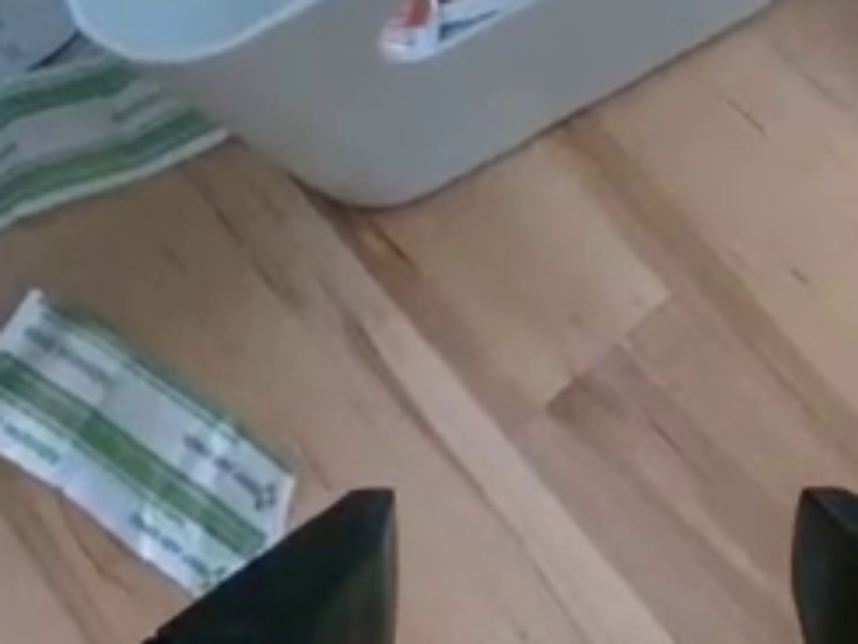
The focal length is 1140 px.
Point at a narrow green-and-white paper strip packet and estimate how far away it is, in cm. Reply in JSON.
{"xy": [57, 400], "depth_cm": 24.5}
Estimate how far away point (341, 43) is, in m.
0.17
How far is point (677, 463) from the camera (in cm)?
21.6
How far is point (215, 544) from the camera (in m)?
0.23
